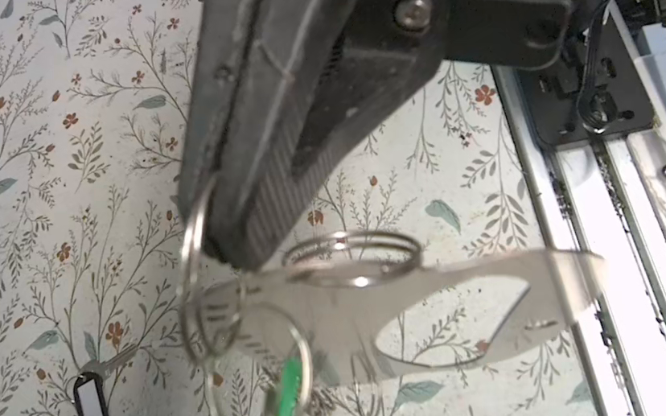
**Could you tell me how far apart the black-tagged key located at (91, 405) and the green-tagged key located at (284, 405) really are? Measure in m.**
0.365

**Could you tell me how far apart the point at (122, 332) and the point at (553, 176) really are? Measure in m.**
0.331

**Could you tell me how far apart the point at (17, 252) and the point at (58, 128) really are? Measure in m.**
0.118

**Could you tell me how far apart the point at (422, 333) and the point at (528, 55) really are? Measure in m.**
0.260

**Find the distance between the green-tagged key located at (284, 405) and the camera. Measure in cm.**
9.3

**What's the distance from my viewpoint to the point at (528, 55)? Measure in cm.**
13.3

